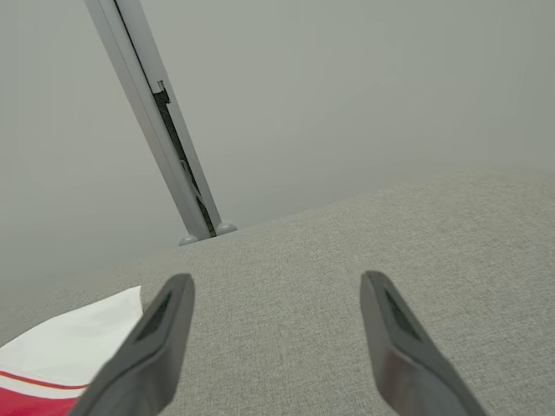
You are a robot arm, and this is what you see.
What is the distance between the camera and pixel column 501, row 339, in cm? Roughly 23.5 centimeters.
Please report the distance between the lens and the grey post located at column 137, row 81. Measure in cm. Depth: 64.7 centimeters.
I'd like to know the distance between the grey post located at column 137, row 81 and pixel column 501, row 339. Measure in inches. They're about 23.6 inches apart.
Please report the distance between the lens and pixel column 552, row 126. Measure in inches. 29.0 inches or so.
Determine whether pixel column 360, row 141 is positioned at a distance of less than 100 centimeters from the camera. Yes.
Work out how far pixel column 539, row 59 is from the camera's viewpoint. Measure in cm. 68.5 centimeters.
